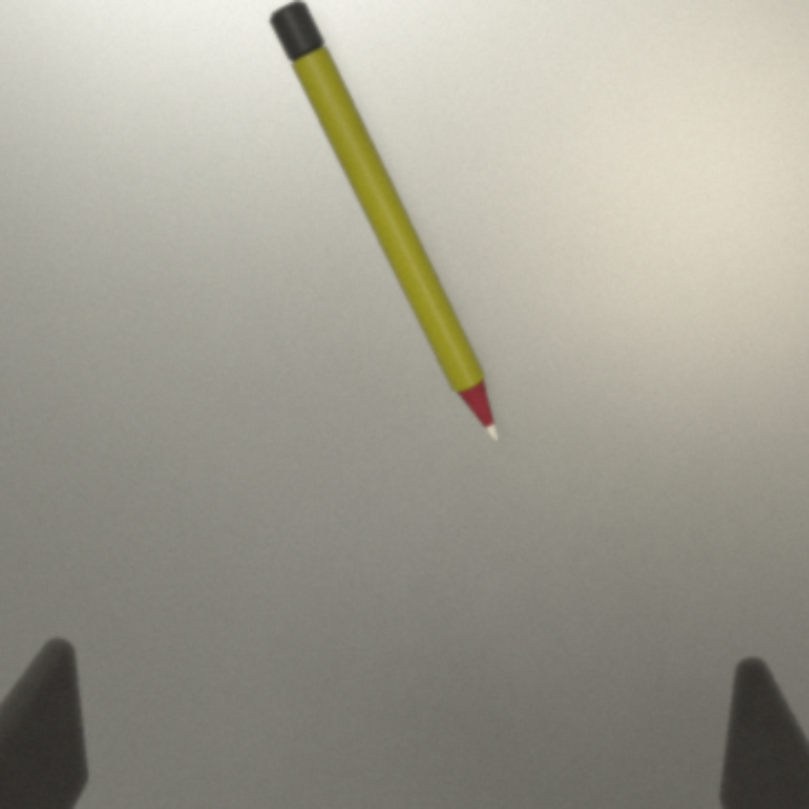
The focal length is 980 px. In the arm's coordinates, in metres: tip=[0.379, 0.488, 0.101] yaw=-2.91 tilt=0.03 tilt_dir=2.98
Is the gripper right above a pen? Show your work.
Pen: at (381, 204)
Spot straight below the gripper: (415, 388)
Error right in the picture ≈ -0.008 m
Error up in the picture ≈ 0.044 m
Picture right, in the arm's axes = (cos(yaw), sin(yaw)) = (cos(-2.91), sin(-2.91)) = (-0.973, -0.230)
Picture up, in the arm's axes = (-sin(yaw), cos(yaw)) = (0.230, -0.973)
Move = error right × picture right + error up × picture up = -0.008 × (-0.973, -0.230) + 0.044 × (0.230, -0.973) = (0.018, -0.041) m
New position = tip + move = (0.379, 0.488) + (0.018, -0.041) = (0.397, 0.447) m
Length of the move = √(0.018² + (-0.041)²) = 0.045 m
Lined up (within 0.02 m)? 0.045 ≥ 0.02, so no
